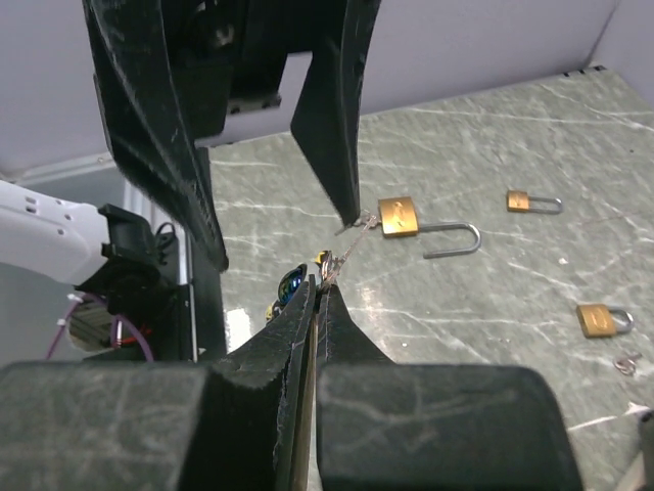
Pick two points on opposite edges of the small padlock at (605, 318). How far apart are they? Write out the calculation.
Real size ≈ 3.7 cm
Opposite edges: (605, 305), (605, 337)
Apparent size = 337 - 305 = 32 px
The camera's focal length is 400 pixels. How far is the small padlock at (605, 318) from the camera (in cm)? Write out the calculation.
Depth = focal length · real size / apparent size = 400 · 3.7 / 32 = 46.2 cm
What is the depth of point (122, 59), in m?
0.128
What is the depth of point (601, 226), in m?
0.530
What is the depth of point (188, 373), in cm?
3.3
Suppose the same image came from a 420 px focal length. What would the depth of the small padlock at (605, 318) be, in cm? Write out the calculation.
Depth = focal length · real size / apparent size = 420 · 3.7 / 32 = 48.6 cm
